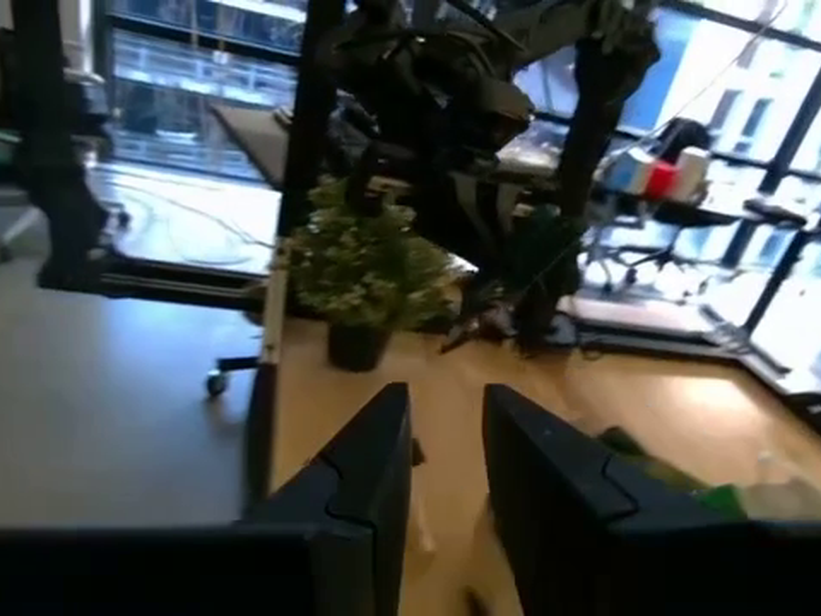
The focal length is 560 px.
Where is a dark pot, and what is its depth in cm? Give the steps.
Pixel: (354, 341)
Opposite edges: (326, 346), (383, 351)
Size in pixels = sqrt((383 - 326)**2 + (351 - 346)**2) = 57 px
Actual size ~ 6.4 cm
Distance from the camera = focal length * actual size / size in pixels = 560 * 6.4 / 57 = 62.9 cm
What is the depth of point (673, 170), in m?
2.39
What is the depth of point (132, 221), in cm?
269.6
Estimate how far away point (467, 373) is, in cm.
68.4
